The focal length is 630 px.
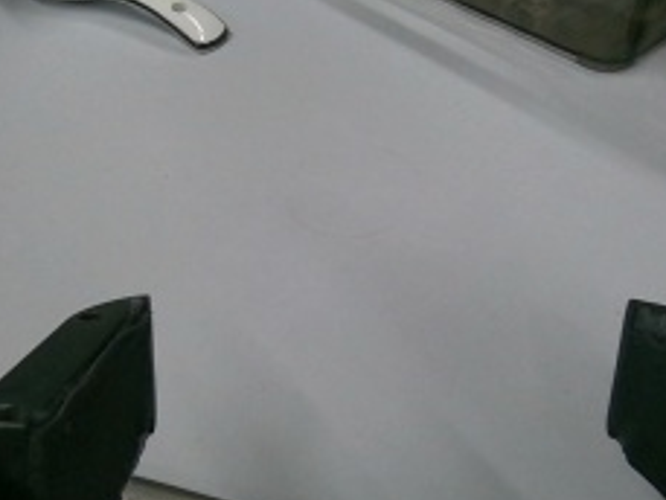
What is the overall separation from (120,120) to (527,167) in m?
0.138

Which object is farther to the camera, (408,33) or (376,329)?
(408,33)

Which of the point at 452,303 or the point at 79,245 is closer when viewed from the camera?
the point at 452,303

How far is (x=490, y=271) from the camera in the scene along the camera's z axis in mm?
160

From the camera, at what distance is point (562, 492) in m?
0.121

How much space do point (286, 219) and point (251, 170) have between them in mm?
26

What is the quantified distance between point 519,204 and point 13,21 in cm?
24.0

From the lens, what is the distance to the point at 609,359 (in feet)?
0.459

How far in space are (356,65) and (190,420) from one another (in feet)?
0.465

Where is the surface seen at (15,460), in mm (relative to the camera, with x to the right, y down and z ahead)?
(-31, 21, 60)

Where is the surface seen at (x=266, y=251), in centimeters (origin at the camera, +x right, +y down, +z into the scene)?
(-1.8, 0.1, 17.3)

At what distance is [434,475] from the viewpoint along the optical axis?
12.6 cm

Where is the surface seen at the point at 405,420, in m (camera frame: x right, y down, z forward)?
(0.016, 0.037, 0.135)

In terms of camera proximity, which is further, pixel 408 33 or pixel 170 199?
pixel 408 33

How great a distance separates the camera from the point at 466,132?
19.7cm

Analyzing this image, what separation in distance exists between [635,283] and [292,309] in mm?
83

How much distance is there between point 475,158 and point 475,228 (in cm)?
2.8

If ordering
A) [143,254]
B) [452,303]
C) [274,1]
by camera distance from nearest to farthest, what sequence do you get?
[452,303], [143,254], [274,1]

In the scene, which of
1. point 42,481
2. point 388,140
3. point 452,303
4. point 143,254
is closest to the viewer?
point 42,481

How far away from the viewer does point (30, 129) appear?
0.226m

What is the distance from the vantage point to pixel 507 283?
0.157 m

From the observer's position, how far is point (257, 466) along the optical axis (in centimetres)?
13.1

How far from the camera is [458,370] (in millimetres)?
142
